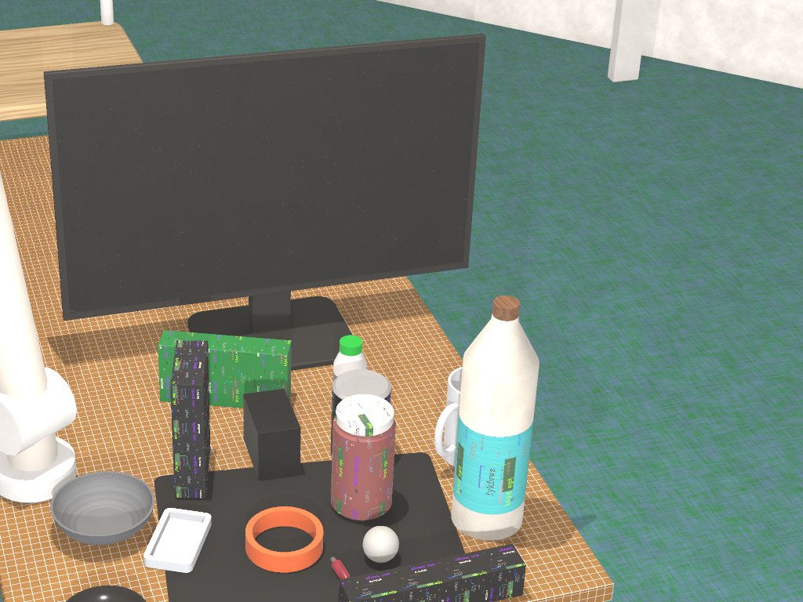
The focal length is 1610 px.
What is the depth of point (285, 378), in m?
2.117
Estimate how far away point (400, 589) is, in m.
1.786
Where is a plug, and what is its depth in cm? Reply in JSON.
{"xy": [339, 568], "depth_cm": 186.5}
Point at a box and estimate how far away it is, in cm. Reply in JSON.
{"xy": [231, 365], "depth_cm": 211.3}
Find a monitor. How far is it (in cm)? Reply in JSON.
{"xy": [263, 181], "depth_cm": 215.2}
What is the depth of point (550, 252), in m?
3.794
